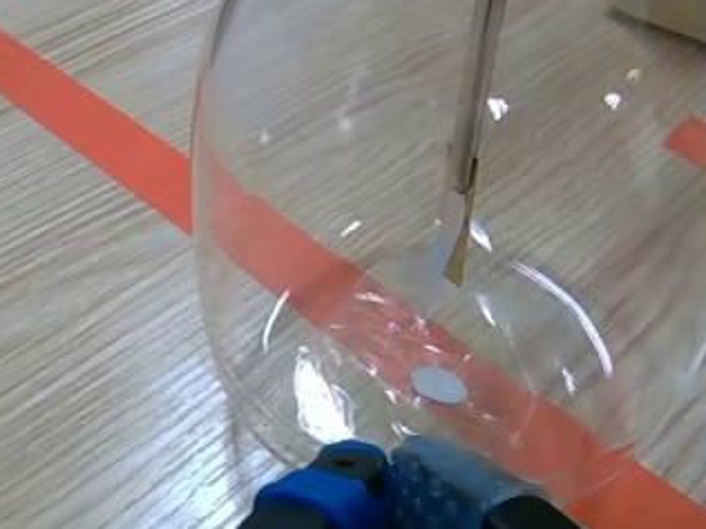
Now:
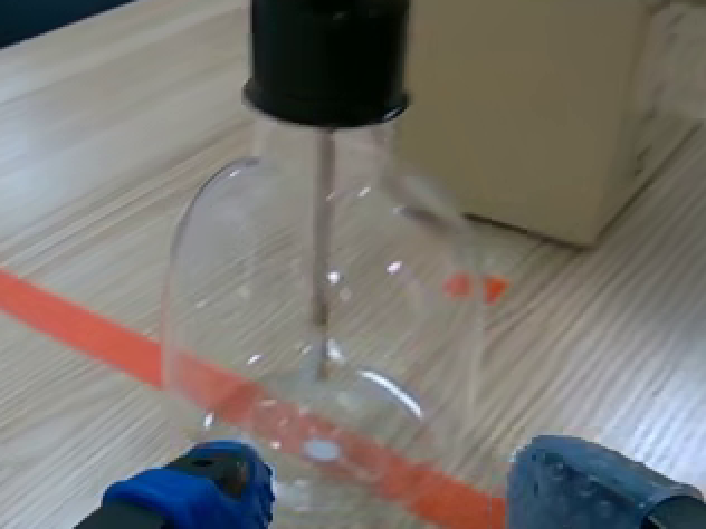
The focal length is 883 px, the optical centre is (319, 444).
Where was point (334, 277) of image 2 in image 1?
[497, 106]
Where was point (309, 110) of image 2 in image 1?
out of view
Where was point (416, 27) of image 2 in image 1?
out of view
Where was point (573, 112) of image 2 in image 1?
out of view
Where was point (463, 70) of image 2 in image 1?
out of view
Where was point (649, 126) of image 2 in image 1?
out of view
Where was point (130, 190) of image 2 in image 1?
out of view
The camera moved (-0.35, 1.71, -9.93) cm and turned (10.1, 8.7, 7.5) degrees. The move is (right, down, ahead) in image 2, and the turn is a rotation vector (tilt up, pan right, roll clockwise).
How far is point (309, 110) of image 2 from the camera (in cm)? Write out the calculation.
Same point in image 1: out of view, so can't triangulate
Depth ~ 19.8 cm
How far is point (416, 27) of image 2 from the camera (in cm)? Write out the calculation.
Same point in image 1: out of view, so can't triangulate
Depth ~ 36.2 cm
